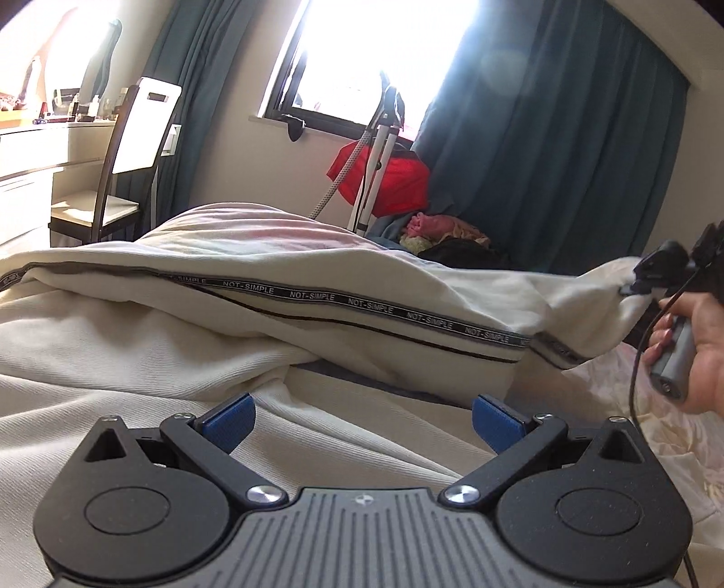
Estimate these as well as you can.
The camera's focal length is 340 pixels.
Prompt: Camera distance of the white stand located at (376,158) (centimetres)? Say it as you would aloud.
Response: one hundred four centimetres

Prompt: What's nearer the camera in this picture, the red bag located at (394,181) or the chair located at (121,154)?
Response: the chair

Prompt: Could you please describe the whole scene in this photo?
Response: A gripper with dark jaws and blue pads is in front of a large piece of pale fabric with a black lettered band, spread over a bed-like surface in a bedroom. A hand on the right holds a dark grey device with a cable. Behind are a chair, a white dressing table, a red item, and a bright window with blue-grey curtains.

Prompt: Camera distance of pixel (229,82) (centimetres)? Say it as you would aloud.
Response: one hundred thirty-five centimetres

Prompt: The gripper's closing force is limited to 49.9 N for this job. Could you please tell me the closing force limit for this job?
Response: 49.9 N

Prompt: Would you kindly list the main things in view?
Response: Gripper, pale fabric, hand with device, chair, dressing table, red item, curtains, window

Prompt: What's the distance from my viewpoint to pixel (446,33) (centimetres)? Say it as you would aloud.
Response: one hundred thirty centimetres

